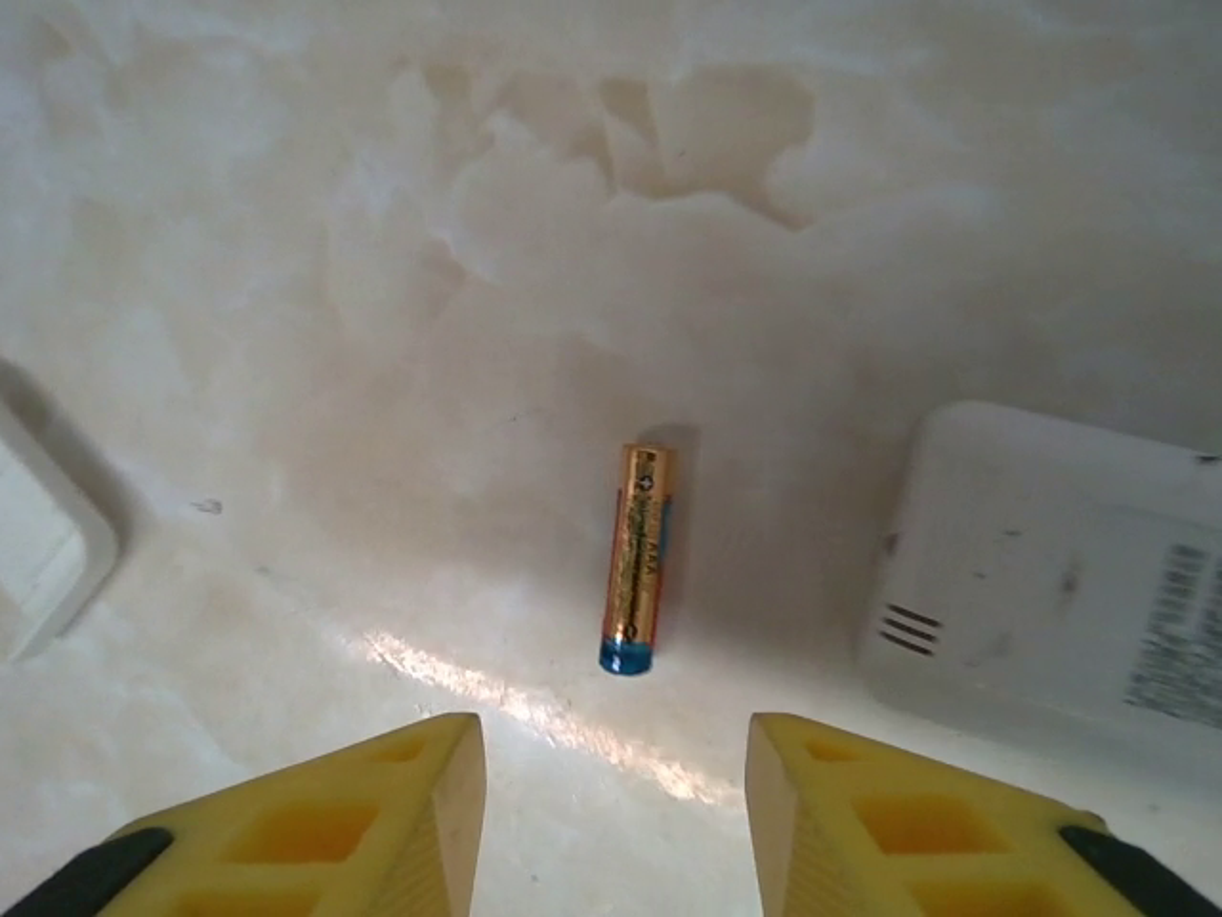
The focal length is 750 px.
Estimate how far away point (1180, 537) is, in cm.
11.0
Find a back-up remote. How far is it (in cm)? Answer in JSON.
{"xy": [1041, 574], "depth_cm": 11.4}
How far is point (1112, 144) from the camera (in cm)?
12.5
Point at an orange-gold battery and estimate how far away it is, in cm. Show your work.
Position in the image: (640, 558)
Edge pixels: (624, 676), (651, 446)
Size in pixels = √((651 − 624)² + (676 − 446)²) = 232 px
Actual size ≈ 4.3 cm
Depth = focal length × actual size / size in pixels = 750 × 4.3 / 232 = 13.9 cm
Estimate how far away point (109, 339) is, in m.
0.166
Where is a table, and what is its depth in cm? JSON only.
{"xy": [287, 230], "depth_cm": 15.6}
